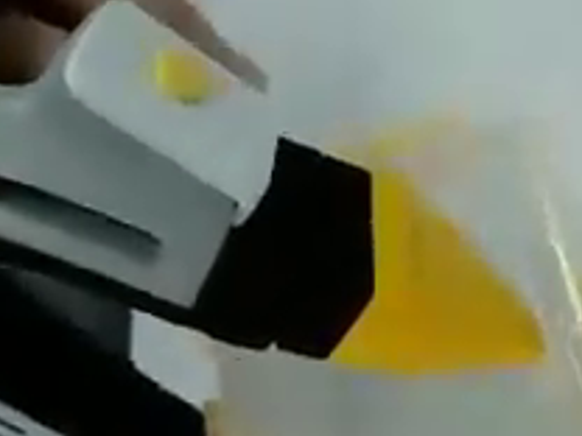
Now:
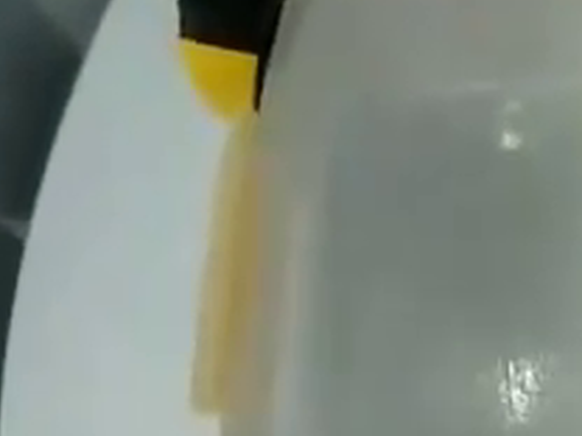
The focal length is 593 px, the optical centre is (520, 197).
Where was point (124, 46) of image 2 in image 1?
hidden
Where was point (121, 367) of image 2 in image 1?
out of view
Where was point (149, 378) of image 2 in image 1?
out of view
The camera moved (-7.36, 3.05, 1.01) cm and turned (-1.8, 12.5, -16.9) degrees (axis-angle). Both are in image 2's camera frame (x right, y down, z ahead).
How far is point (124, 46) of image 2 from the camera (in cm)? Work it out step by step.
Same point in image 1: hidden, so can't triangulate
Depth by eye ≈ 21.7 cm
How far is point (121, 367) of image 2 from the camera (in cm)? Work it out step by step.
Same point in image 1: out of view, so can't triangulate
Depth by eye ≈ 16.3 cm
